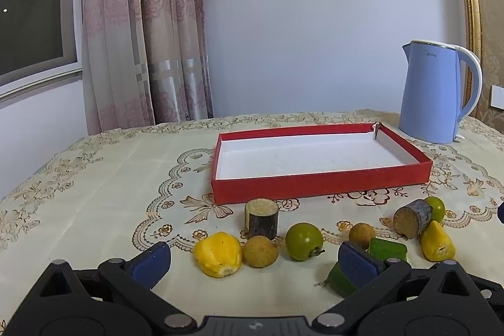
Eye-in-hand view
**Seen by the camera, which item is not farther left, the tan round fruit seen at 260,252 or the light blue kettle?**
The light blue kettle.

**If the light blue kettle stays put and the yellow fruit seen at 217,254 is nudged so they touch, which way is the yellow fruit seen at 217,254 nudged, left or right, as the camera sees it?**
Right.

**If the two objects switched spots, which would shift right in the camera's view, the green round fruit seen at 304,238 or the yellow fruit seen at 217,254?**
The yellow fruit.

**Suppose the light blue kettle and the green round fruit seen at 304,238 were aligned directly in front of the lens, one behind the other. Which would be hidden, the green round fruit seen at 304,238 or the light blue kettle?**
The light blue kettle.

